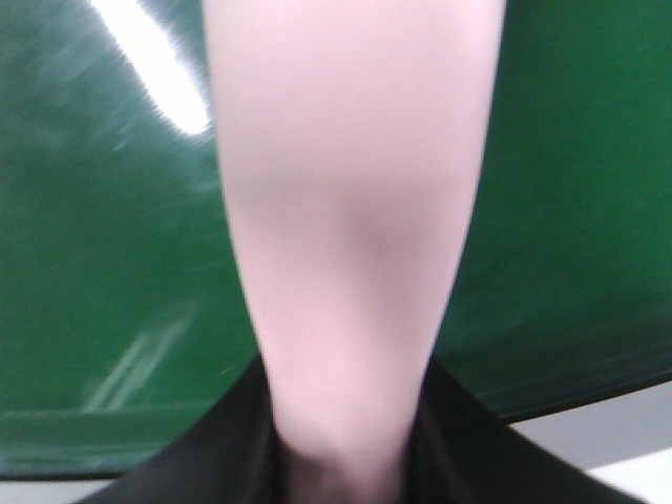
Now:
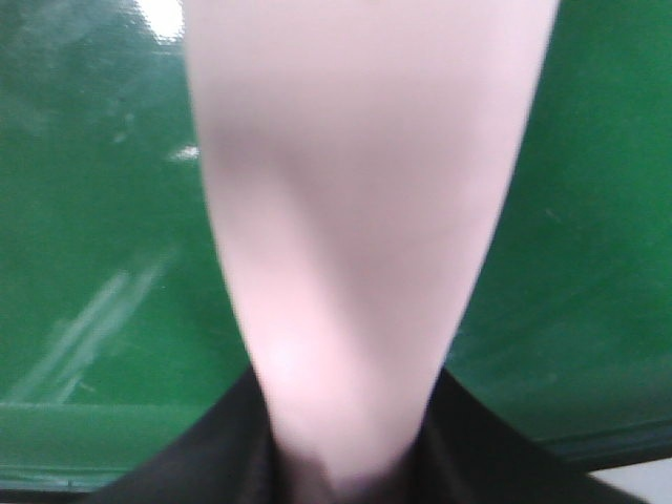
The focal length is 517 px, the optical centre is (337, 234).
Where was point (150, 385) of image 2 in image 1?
[179, 351]
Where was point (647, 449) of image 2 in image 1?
[633, 377]
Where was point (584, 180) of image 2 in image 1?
[517, 127]
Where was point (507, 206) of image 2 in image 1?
hidden
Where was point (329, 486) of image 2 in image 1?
moved
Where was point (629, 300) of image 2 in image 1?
[580, 230]
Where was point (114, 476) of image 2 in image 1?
[153, 446]
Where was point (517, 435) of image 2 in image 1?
on the gripper
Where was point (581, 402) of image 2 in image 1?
[559, 334]
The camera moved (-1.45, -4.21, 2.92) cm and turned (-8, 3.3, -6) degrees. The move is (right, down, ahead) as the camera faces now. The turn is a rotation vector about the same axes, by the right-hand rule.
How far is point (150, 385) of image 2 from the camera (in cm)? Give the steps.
Same point in image 1: (179, 351)
Lens distortion: small
Without the rotation = (179, 351) rotated by (8, -3.3, 6) degrees = (142, 260)
Disparity in y = 260 - 385 = -125 px
Pixels from centre = 260 - 234 = 26 px
Depth = (focal length × move down - pixels from centre × move ahead) / disparity = (517 × (-4.21) - 26 × 2.92) / (-125) = (-2176.57 - 75.92) / (-125) = -2252.49 / (-125) = 18.0 cm
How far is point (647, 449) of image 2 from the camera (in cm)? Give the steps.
Same point in image 1: (633, 377)
Lens distortion: small
Without the rotation = (633, 377) rotated by (8, -3.3, 6) degrees = (575, 325)
Disparity in y = 325 - 449 = -124 px
Pixels from centre = 325 - 234 = 91 px
Depth = (focal length × move down - pixels from centre × move ahead) / disparity = (517 × (-4.21) - 91 × 2.92) / (-124) = (-2176.57 - 265.72) / (-124) = -2442.29 / (-124) = 19.7 cm
